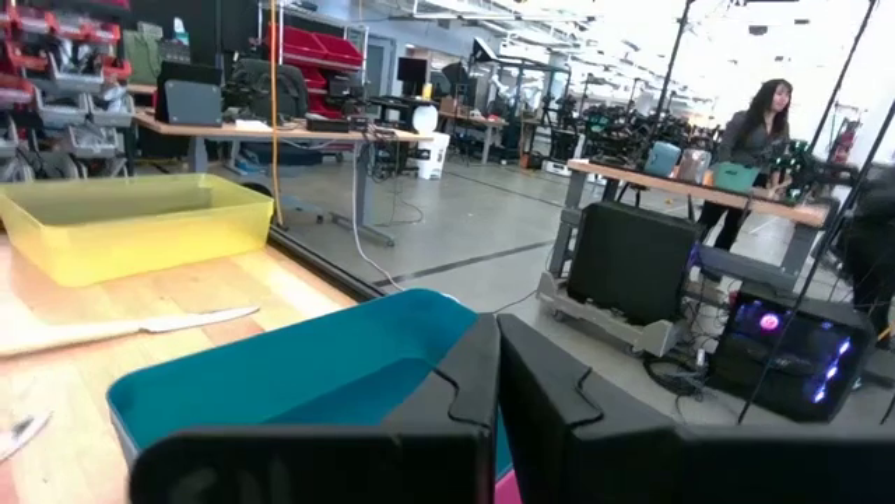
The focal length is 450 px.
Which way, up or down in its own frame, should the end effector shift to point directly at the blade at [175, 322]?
Down.
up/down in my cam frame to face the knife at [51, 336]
Down.
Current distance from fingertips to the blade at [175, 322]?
Approx. 413 mm.
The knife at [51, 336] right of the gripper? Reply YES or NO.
NO.
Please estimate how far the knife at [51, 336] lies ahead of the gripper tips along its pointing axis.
Approx. 226 mm.
